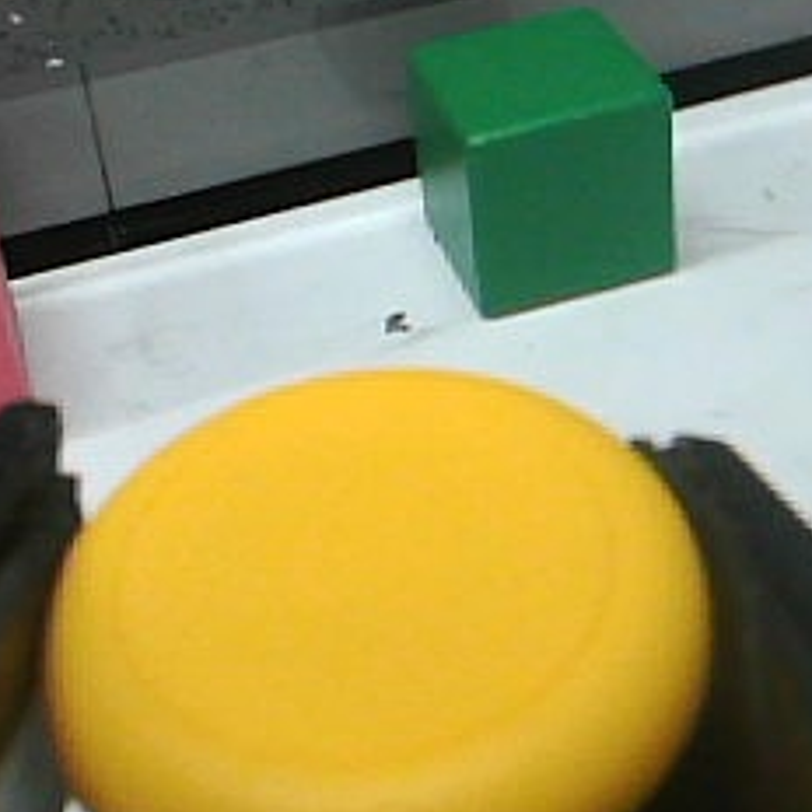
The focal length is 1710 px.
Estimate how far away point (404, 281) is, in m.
0.41
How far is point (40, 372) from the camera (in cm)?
39.8
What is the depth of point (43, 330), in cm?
41.2
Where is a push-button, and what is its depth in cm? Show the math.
Location: (379, 635)
Edges: (54, 721), (694, 721)
Size in pixels = 694 − 54 = 640 px
Actual size ≈ 3.4 cm
Distance = focal length × actual size / size in pixels = 1710 × 3.4 / 640 = 9.1 cm
